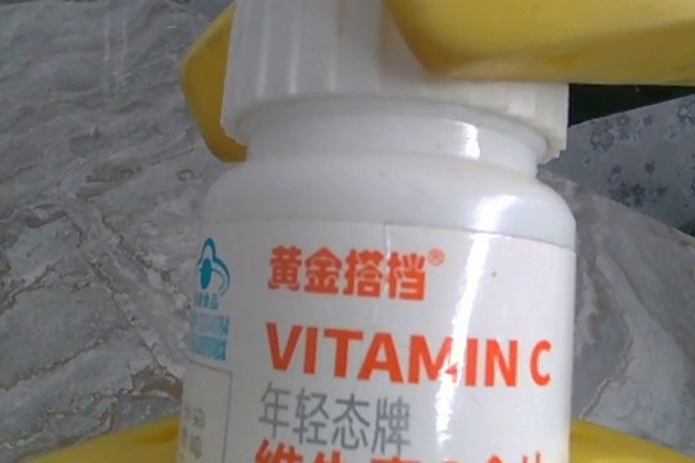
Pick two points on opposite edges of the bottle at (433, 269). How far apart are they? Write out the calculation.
Physical span ≈ 4.0 cm
Endpoints: (197, 259), (575, 276)
Span in pixels = sqrt((575 - 197)^2 + (276 - 259)^2) = 378 px
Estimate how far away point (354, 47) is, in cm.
5.6
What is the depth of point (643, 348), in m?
0.455
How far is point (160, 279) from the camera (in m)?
0.379
